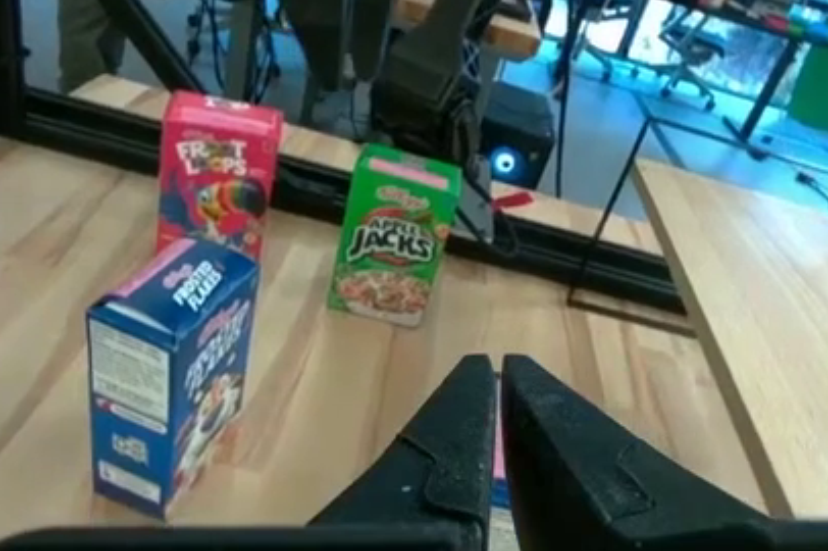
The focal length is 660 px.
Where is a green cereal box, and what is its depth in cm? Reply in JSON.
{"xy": [402, 198], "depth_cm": 44.7}
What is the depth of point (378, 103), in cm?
54.7
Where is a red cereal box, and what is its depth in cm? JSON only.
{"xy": [221, 135], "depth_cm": 43.7}
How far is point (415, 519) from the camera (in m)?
0.058
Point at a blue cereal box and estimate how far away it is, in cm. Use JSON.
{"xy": [172, 321], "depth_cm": 26.7}
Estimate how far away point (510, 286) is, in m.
0.593
